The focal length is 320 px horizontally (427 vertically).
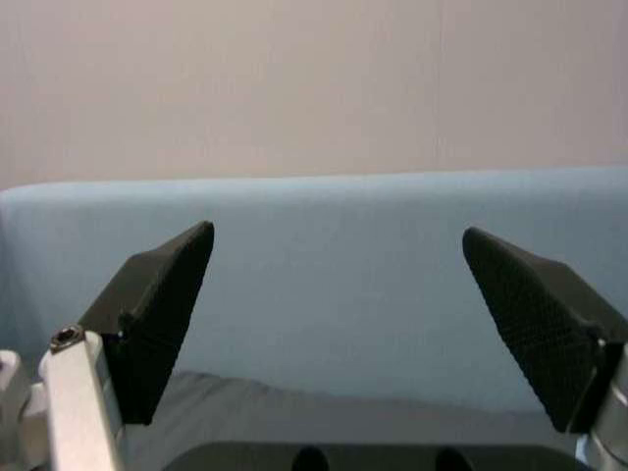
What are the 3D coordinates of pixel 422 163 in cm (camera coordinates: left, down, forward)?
(-26.3, -13.1, 75.4)

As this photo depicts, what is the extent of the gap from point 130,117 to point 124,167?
0.361 feet

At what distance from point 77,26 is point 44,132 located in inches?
10.51

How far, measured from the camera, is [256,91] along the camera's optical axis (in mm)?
791

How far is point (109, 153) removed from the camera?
90.4cm

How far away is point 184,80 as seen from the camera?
81.7cm

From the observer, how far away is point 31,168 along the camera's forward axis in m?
0.97

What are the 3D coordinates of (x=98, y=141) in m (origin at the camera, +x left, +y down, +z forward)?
(0.609, -0.205, 0.903)

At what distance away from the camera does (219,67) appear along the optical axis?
795 millimetres

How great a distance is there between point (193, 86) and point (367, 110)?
1.460 ft

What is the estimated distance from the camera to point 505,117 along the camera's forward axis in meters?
0.71

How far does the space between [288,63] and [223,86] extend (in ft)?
0.57

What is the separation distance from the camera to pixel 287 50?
0.76 metres

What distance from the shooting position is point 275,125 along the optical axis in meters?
0.80

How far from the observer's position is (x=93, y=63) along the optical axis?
85.8 centimetres

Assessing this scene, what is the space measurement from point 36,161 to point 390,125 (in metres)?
1.05

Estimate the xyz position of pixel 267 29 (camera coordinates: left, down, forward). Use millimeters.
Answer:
(106, -373, 761)

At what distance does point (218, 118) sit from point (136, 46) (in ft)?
0.85
